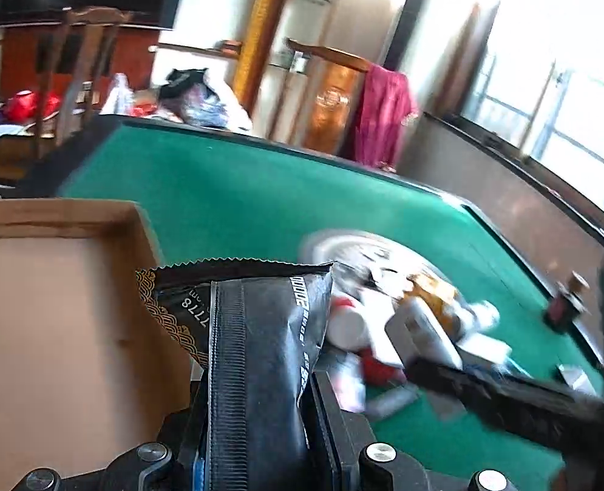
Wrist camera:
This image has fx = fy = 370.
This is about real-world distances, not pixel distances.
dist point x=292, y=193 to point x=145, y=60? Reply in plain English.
Around 189 centimetres.
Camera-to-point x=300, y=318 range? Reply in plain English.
About 11 centimetres from the camera.
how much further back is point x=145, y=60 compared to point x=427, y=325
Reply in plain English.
Depth difference is 167 centimetres.
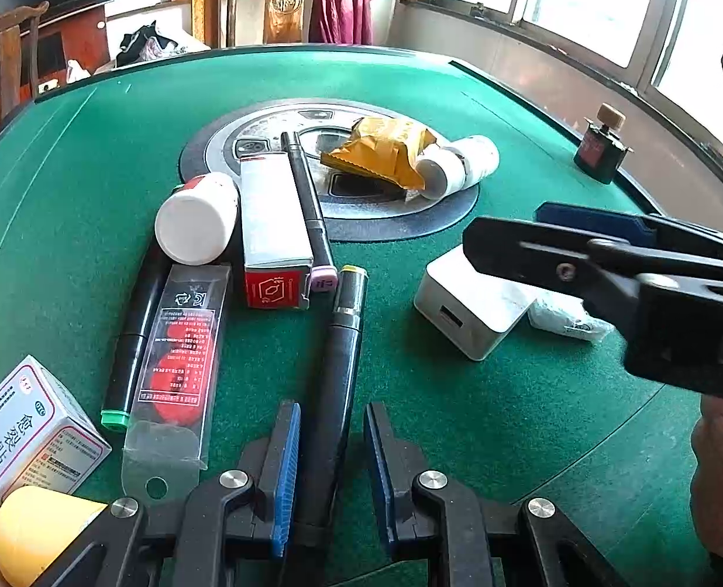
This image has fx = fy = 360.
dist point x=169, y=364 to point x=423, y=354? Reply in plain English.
Around 10 centimetres.
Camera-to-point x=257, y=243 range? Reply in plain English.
About 14 centimetres from the camera.
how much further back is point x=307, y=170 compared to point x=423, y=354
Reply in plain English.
Depth difference is 6 centimetres.
